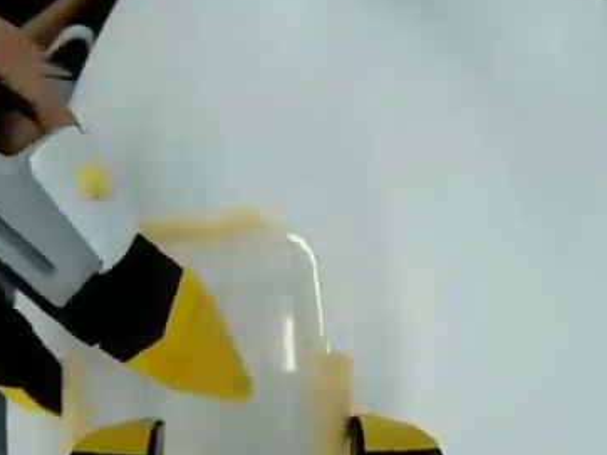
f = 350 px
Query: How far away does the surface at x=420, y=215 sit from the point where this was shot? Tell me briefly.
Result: The estimated depth of the surface at x=420, y=215 from the camera is 8.9 in.
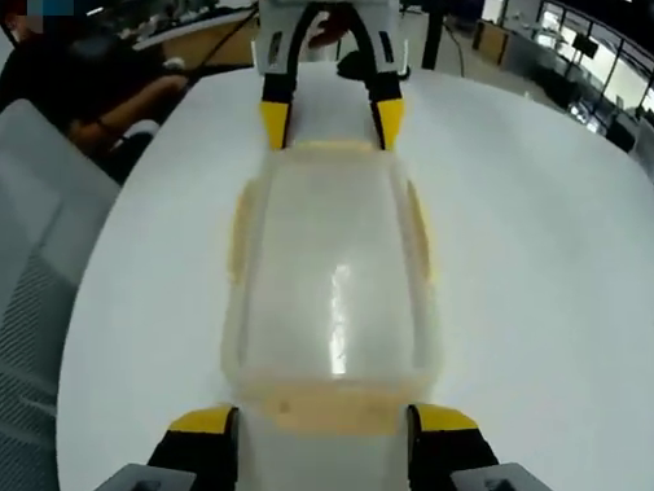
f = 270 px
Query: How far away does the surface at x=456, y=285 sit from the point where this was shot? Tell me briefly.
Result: The estimated depth of the surface at x=456, y=285 from the camera is 6.1 in.
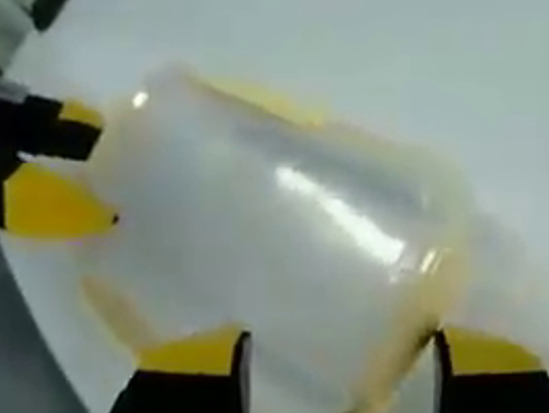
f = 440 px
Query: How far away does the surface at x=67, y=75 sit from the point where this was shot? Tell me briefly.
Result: The estimated depth of the surface at x=67, y=75 from the camera is 17.3 in.
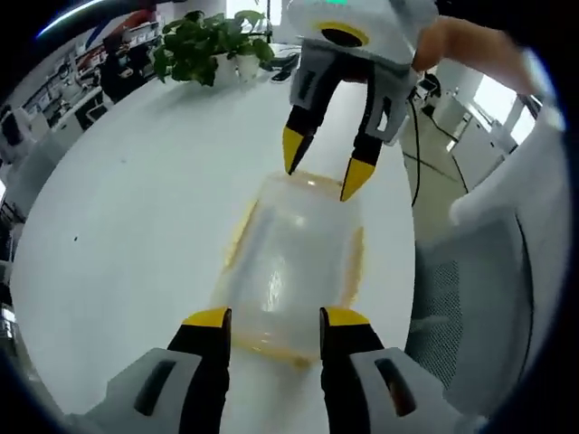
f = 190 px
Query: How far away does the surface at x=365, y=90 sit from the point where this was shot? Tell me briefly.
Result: The estimated depth of the surface at x=365, y=90 from the camera is 21.5 in.
